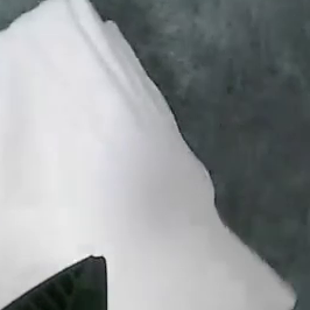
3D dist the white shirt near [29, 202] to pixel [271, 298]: 10 cm
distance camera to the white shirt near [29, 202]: 19 cm
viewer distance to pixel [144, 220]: 20 cm
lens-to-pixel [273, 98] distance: 20 cm
